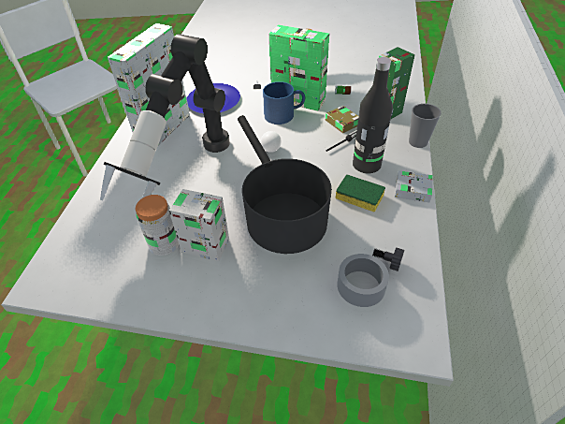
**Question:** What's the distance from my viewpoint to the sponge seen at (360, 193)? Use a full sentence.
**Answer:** The camera is separated from the sponge seen at (360, 193) by 1.08 metres.

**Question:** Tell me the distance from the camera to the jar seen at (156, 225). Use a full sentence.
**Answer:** The jar seen at (156, 225) has a depth from the camera of 0.92 metres.

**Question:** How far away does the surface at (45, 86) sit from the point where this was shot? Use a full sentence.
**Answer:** From where the picture was taken, the surface at (45, 86) is about 2.40 metres away.

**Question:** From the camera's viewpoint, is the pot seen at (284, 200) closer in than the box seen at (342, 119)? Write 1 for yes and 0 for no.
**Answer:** 1

